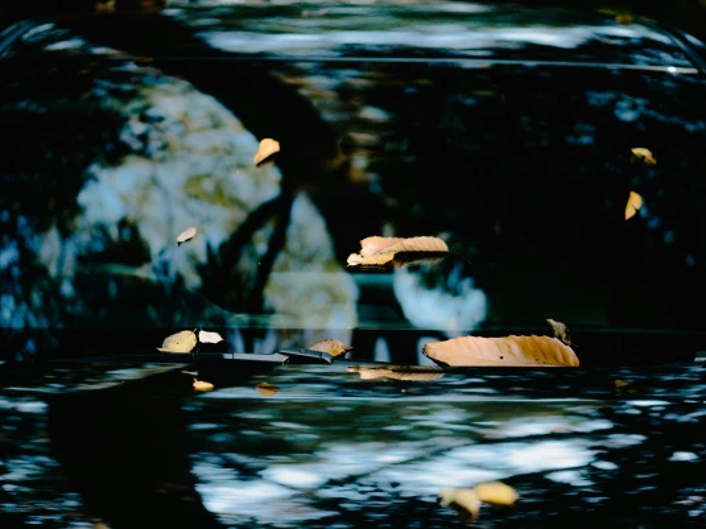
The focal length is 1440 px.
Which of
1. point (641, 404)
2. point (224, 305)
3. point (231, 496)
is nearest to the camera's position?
point (231, 496)

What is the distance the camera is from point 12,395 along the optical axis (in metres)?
2.33

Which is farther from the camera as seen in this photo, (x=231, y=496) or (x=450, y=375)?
(x=450, y=375)

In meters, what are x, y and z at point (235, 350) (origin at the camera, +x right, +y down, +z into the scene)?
(-0.22, 0.16, 2.63)

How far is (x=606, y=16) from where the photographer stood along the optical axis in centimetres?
359

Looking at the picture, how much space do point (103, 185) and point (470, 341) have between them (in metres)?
0.88

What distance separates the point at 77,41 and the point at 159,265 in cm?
66

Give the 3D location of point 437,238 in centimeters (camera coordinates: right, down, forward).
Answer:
(17, -5, 296)

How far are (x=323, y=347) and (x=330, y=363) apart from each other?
3.8 inches

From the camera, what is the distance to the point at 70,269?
2874mm

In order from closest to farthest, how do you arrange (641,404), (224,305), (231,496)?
(231,496) < (641,404) < (224,305)

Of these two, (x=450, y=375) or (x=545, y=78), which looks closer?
(x=450, y=375)

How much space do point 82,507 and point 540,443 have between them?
67cm

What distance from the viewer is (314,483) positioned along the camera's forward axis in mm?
1922

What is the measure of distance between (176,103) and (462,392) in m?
1.08

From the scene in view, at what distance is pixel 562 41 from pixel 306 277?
858mm

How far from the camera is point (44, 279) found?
9.35 ft

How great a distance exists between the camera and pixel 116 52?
3196mm

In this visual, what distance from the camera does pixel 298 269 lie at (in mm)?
2949

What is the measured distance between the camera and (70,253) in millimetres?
2910

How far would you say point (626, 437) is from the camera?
84.0 inches

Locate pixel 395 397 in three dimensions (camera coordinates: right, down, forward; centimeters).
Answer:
(7, 21, 231)

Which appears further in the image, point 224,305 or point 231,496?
point 224,305
